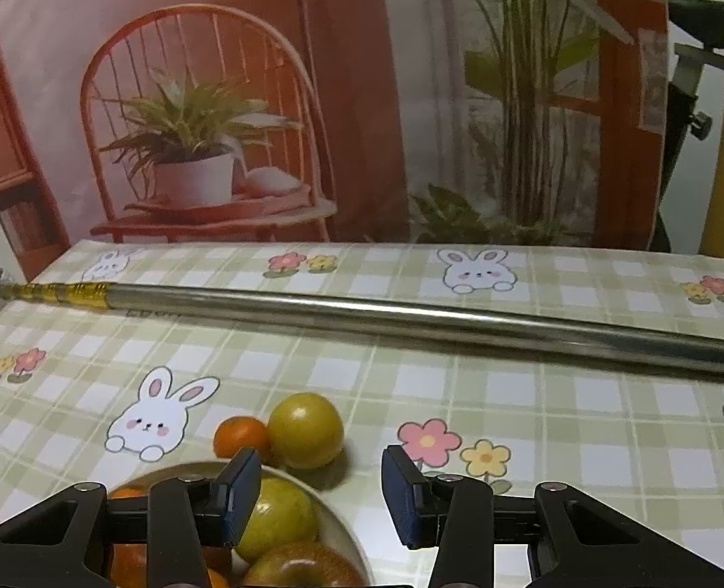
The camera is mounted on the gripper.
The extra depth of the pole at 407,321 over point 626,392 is 63 mm.
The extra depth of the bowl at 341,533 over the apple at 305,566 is 46 mm.
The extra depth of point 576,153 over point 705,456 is 354 mm.
